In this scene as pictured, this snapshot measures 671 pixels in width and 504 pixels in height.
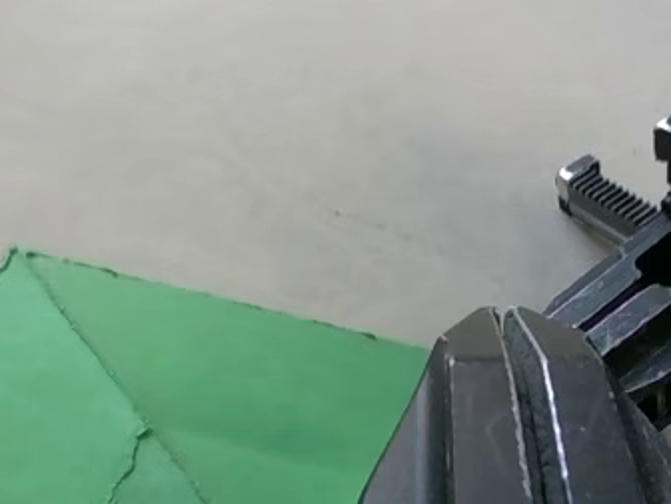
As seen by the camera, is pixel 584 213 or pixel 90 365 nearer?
pixel 90 365

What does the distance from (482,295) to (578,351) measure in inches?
3.96

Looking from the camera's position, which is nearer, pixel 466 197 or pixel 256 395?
pixel 256 395

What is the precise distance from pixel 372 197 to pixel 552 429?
0.123m

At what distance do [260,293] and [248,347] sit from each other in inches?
0.51

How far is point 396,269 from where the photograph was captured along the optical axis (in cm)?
17.4

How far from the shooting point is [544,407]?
0.224 ft

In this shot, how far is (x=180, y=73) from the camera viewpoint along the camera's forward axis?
0.199 meters

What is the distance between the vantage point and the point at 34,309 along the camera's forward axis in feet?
0.507

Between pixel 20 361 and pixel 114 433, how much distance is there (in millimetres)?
22

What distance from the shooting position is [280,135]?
19.2 centimetres

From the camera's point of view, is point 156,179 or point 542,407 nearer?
point 542,407

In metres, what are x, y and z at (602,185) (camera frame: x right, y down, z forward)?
(0.069, -0.017, 0.198)

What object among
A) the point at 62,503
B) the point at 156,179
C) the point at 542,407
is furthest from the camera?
the point at 156,179

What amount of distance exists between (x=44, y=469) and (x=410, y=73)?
0.138 meters

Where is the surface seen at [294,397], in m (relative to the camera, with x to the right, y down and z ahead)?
(-0.007, 0.027, 0.147)

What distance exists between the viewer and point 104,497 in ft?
0.431

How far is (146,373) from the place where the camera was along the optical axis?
5.87 inches

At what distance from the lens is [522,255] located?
183 mm

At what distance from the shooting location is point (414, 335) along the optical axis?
6.57 inches

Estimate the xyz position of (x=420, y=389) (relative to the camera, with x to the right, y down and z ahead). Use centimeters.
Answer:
(0.8, 1.3, 7.5)

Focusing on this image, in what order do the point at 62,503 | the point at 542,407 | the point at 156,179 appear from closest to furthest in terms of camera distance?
the point at 542,407 → the point at 62,503 → the point at 156,179

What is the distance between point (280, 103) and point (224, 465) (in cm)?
9.7
